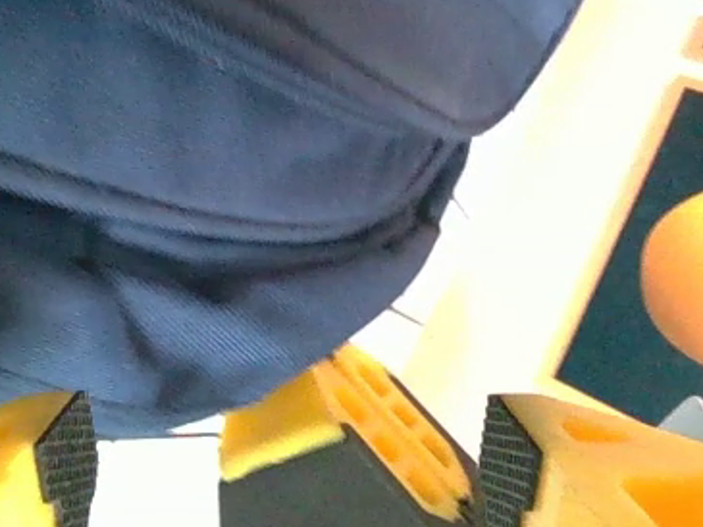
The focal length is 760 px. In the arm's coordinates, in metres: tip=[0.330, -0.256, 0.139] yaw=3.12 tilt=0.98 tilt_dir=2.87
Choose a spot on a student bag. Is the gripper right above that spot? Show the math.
Student bag: at (87, 31)
Spot straight below the gripper: (58, 284)
Offset right in the picture: about 0.014 m
Offset up in the picture: about 0.035 m
Picture right, in the arm's axes = (cos(yaw), sin(yaw)) = (cos(3.12), sin(3.12)) = (-1.000, 0.022)
Picture up, in the arm's axes = (-sin(yaw), cos(yaw)) = (-0.022, -1.000)
Move = offset right * picture right + offset up * picture up = 0.014 * (-1.000, 0.022) + 0.035 * (-0.022, -1.000) = (-0.015, -0.035) m
Goal = tip + move = (0.330, -0.256) + (-0.015, -0.035) = (0.315, -0.291) m
Distance to move = sqrt((-0.015)^2 + (-0.035)^2) = 0.038 m
Lined up (within 0.02 m)? 0.038 >= 0.02, so no
